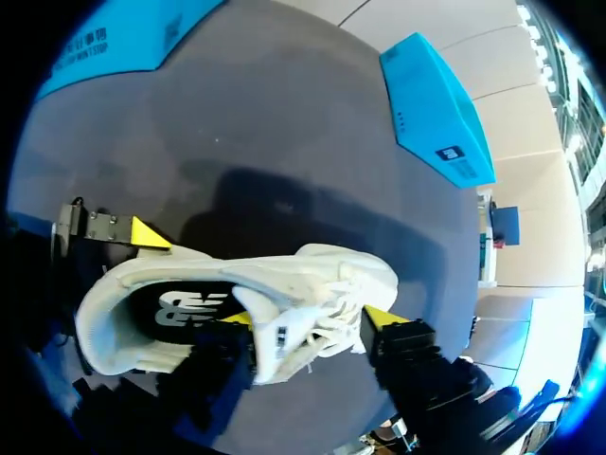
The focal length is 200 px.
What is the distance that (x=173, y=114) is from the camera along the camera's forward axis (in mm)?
142

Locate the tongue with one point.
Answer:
(284, 318)

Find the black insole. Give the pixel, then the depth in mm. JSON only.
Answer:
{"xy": [185, 309], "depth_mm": 118}

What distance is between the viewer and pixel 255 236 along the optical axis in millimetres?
191

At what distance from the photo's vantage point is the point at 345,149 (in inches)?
10.16

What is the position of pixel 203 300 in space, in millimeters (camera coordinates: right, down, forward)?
(-86, 50, 127)

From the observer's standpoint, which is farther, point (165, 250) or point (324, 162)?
point (324, 162)

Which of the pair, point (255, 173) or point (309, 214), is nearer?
point (255, 173)

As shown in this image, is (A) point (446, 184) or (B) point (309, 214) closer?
(B) point (309, 214)

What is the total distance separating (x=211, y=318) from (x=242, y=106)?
218 millimetres

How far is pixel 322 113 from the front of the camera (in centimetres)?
24.1

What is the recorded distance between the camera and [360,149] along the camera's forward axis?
274mm

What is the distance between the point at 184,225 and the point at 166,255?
0.136ft

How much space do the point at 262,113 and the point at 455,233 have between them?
550 mm

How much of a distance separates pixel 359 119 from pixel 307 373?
377 mm

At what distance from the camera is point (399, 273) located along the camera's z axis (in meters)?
0.308

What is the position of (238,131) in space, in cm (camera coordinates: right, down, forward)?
(-8.4, -10.9, 18.2)

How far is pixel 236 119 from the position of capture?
0.181 metres

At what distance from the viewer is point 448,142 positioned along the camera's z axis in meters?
0.287
